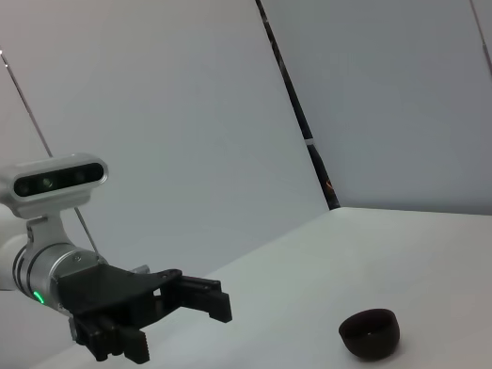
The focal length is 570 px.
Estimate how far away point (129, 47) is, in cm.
85.4
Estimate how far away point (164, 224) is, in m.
0.90
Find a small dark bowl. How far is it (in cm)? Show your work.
Pixel: (370, 332)
Edges: (346, 348), (397, 322)
Size in the image = sqrt((397 - 346)^2 + (348 - 322)^2) = 57 px
Real size: about 5.0 cm
Distance = focal length * real size / size in the image = 570 * 5.0 / 57 = 50.0 cm
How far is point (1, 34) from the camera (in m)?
0.79
